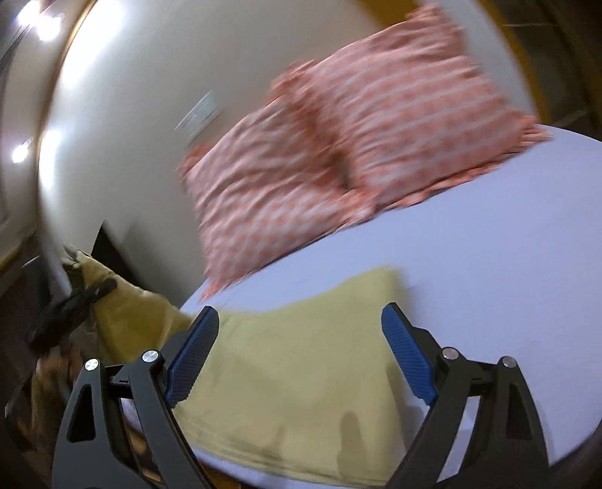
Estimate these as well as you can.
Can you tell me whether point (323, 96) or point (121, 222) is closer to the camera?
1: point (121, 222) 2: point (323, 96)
2: point (323, 96)
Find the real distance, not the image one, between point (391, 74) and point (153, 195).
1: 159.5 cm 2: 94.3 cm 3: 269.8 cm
2: 94.3 cm
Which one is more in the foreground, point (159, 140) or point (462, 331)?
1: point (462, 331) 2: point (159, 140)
1: point (462, 331)
